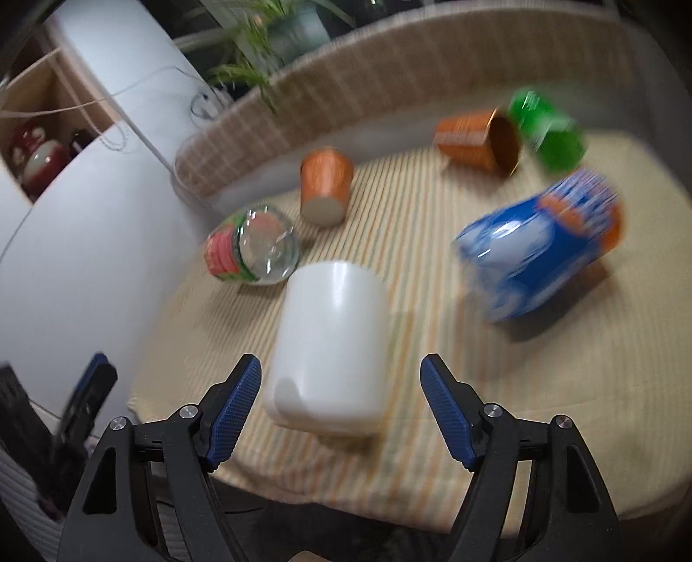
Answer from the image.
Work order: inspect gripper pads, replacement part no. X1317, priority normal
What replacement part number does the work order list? X1317
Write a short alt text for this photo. A robot gripper reaches over a cloth-covered table scattered with cups, bottles and other containers.
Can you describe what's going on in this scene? A black gripper with blue pads is held over a table covered with a striped cloth, with a smooth white object between its jaws. Orange cups, a clear bottle, a green item and a blue and orange package lie around on the table. A green plant and a checked fabric edge are visible behind it.
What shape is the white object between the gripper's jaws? Roughly cylindrical
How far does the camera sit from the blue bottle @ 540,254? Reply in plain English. 4.4 inches.
